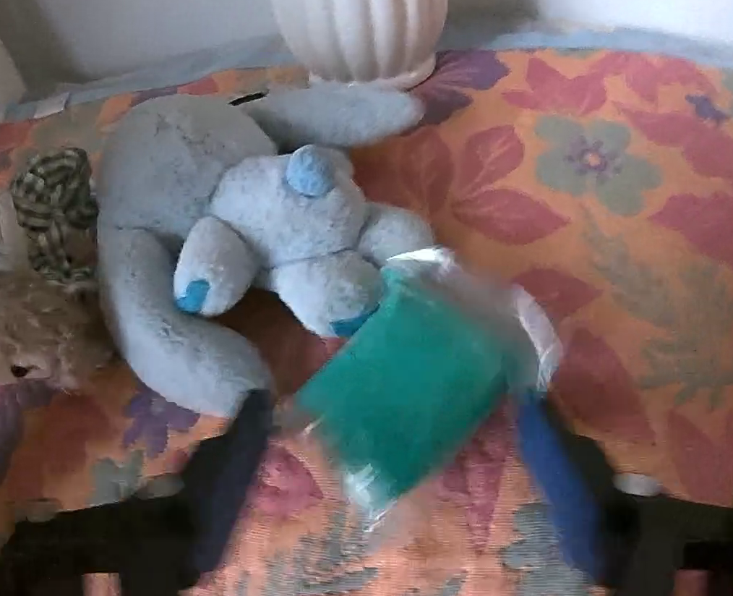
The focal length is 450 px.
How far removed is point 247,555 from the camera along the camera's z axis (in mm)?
106

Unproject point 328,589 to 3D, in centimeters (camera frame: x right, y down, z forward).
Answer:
(-1.1, 7.6, 9.8)

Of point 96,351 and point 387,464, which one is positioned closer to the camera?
point 387,464

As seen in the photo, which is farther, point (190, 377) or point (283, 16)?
point (283, 16)

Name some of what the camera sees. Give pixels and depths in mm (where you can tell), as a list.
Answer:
- clear plastic bag [407, 390]
- pale blue plush toy [285, 218]: 125 mm

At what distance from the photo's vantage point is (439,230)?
15.8cm

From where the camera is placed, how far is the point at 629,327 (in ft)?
0.41

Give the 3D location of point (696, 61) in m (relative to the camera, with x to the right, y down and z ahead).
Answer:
(0.214, -0.154, 0.201)

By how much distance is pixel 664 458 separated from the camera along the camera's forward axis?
100mm

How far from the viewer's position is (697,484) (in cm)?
9.2

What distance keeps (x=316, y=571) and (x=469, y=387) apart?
0.06 metres

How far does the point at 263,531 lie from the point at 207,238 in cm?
8.5

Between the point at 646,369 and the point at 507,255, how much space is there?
0.06 m

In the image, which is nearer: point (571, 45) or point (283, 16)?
point (283, 16)

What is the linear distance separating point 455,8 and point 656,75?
156 mm

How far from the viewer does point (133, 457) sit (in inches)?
5.02

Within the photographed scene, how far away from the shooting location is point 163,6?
0.930 ft

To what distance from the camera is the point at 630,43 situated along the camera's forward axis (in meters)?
0.22
